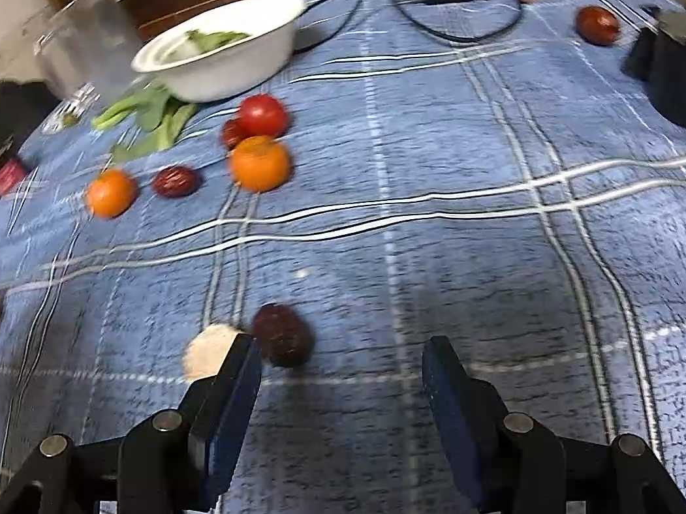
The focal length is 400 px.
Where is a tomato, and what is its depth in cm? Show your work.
Location: (264, 115)
Edge pixels: (237, 115), (288, 115)
Size in pixels = 288 − 237 = 51 px
Real size ≈ 3.2 cm
Depth = focal length × real size / size in pixels = 400 × 3.2 / 51 = 25.1 cm
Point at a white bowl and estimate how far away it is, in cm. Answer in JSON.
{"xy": [220, 74], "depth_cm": 27.2}
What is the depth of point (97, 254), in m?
0.234
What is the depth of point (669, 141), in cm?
15.3
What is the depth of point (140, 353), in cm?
17.2
